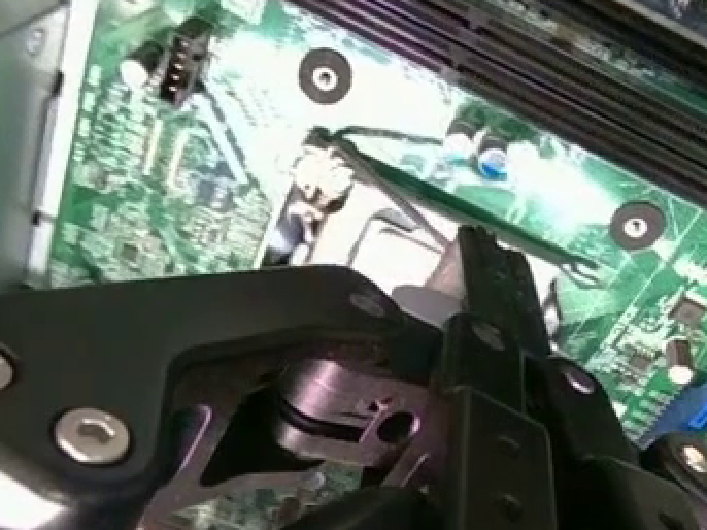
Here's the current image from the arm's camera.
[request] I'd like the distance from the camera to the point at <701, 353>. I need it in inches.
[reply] In camera coordinates, the point at <701, 353> has a depth of 7.5 in.
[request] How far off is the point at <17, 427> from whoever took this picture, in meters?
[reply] The point at <17, 427> sits 0.070 m from the camera.
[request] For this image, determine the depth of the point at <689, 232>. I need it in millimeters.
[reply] In camera coordinates, the point at <689, 232> has a depth of 177 mm.
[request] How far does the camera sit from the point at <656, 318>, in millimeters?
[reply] Measured from the camera, the point at <656, 318> is 190 mm away.
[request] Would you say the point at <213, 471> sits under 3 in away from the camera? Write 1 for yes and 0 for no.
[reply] 0
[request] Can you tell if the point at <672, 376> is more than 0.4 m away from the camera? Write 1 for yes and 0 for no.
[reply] 0
